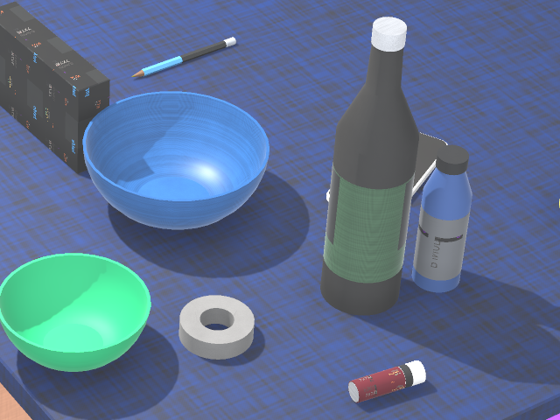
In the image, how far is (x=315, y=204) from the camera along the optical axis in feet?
7.37

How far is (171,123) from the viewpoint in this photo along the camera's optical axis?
2.27 meters

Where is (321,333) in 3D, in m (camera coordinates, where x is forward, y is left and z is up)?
(2.088, -0.039, -0.116)

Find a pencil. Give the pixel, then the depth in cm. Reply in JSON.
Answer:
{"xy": [185, 57], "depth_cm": 242.7}

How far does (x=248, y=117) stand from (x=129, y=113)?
121 millimetres

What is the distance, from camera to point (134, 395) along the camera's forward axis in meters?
2.00

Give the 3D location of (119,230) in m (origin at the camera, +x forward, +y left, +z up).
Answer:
(2.191, 0.158, -0.020)

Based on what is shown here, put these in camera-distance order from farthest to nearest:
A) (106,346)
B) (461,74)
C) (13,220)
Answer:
(461,74), (13,220), (106,346)

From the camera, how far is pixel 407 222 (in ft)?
6.81

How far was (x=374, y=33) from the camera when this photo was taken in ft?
6.42

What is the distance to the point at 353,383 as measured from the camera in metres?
2.01

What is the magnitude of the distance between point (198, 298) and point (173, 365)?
78 mm

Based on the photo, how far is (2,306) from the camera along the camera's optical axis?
79.54 inches

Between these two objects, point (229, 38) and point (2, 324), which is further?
point (229, 38)

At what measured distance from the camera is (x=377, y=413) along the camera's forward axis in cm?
200.6

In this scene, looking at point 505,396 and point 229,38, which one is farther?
point 229,38

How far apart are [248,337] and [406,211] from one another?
0.19 metres

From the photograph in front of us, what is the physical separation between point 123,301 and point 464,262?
0.35 metres
